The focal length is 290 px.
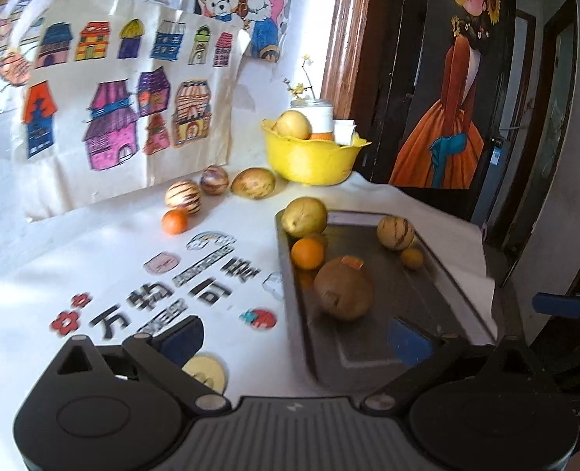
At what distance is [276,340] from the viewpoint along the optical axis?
0.225 meters

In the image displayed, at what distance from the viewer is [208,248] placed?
0.327 metres

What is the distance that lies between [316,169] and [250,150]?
0.161 m

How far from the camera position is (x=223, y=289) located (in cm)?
27.1

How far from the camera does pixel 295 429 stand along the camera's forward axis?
49mm

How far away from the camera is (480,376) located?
59mm

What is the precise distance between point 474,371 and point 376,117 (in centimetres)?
82.3

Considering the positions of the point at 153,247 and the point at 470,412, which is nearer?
the point at 470,412

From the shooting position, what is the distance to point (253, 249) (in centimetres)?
33.9

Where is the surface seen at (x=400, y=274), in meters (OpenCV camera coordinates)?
(0.134, 0.047, 0.329)

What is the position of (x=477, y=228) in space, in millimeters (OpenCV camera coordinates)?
(390, -19, 513)

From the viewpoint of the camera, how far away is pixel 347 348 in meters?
0.226

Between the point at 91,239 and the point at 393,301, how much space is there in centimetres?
36.5

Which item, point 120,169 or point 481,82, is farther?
point 481,82

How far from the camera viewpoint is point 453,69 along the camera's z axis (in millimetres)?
787

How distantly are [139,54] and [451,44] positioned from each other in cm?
98.0

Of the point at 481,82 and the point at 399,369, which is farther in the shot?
the point at 481,82
